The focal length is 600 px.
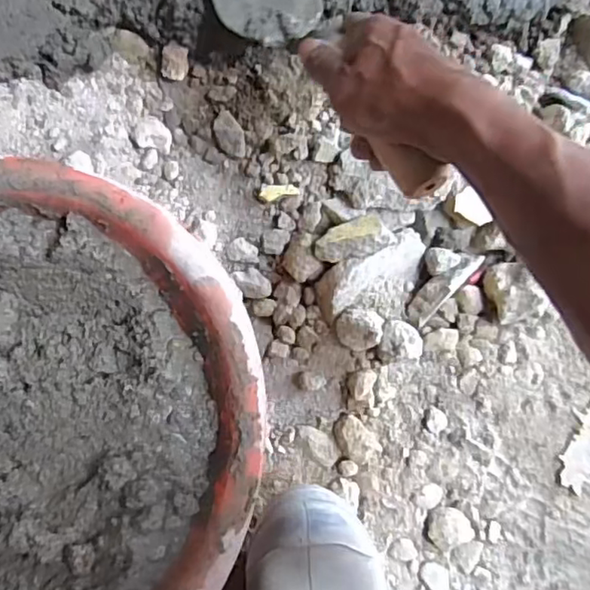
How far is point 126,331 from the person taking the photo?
13.51 inches

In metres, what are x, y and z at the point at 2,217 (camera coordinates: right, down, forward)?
(-0.163, -0.043, 0.316)

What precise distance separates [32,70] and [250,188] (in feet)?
0.658

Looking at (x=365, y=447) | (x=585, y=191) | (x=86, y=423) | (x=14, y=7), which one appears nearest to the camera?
(x=585, y=191)

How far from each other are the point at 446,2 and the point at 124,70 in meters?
0.295

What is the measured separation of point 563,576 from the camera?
584 millimetres

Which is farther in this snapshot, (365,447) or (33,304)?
(365,447)

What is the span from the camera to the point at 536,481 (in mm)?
581

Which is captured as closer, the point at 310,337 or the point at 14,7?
the point at 14,7

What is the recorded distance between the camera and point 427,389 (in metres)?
0.568

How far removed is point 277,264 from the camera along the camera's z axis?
0.547m

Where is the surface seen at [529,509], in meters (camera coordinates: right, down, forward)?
(0.205, 0.191, 0.579)

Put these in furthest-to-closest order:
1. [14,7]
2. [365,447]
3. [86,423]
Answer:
[365,447], [14,7], [86,423]

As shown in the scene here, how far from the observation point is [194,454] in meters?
0.343

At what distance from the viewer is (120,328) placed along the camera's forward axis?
13.56 inches

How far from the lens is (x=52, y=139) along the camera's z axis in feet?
1.515

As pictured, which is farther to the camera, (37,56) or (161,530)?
(37,56)

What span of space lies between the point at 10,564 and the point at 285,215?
34.2 centimetres

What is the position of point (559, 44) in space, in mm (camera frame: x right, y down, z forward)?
(249, -240, 610)

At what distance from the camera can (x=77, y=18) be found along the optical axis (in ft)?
1.474

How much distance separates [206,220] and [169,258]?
0.587 ft

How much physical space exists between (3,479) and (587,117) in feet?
1.900

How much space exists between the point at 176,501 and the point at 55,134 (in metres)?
0.305
